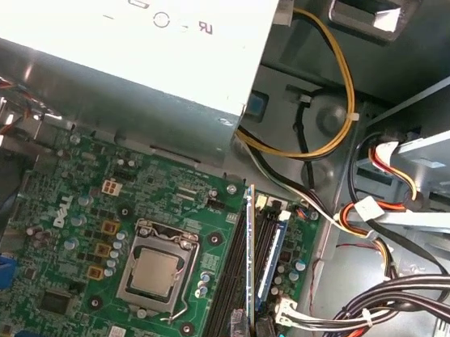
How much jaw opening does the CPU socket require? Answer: 5.0 cm
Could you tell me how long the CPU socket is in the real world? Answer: 7.0 cm
